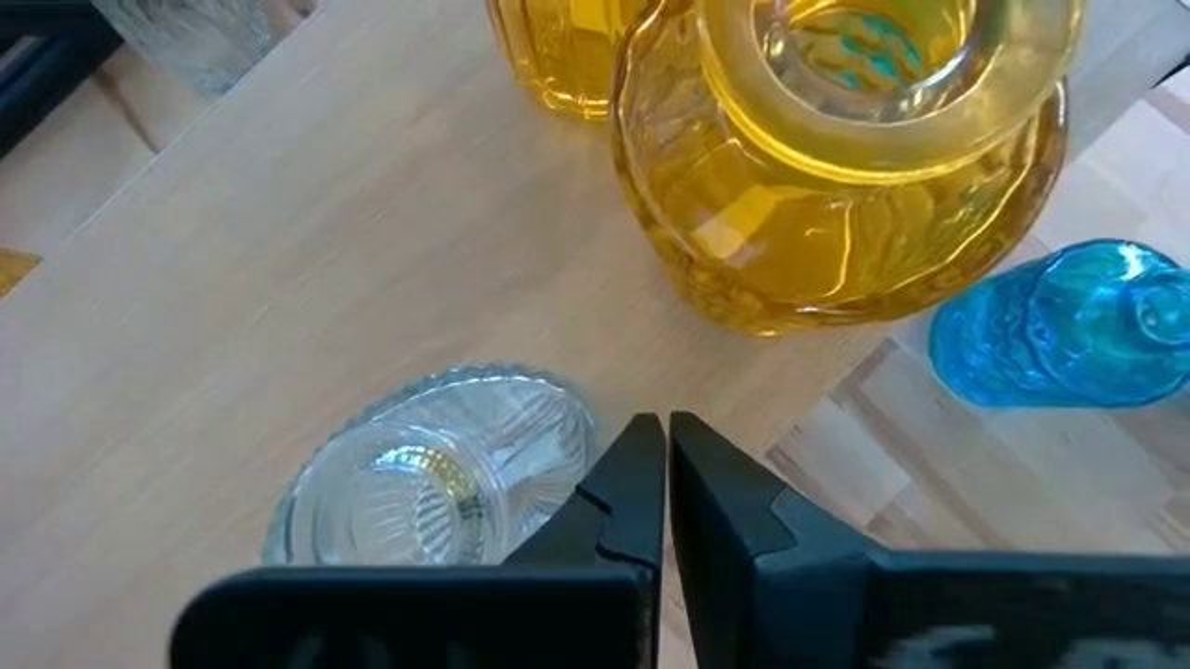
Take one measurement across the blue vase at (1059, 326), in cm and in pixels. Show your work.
True size ≈ 6.2 cm
Edges: (1059, 251), (1059, 406)
Size in pixels = 406 - 251 = 155 px
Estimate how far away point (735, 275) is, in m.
0.097
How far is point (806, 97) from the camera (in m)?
0.077
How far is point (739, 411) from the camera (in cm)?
16.8
